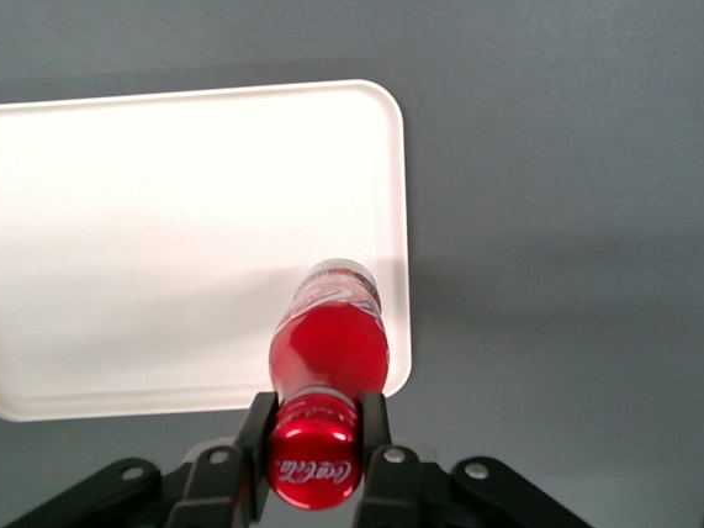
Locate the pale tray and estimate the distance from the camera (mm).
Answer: (130, 232), 395 mm
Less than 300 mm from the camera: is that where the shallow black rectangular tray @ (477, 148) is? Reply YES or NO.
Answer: There isn't a shallow black rectangular tray in this view.
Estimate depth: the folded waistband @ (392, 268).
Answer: I can't spot any folded waistband.
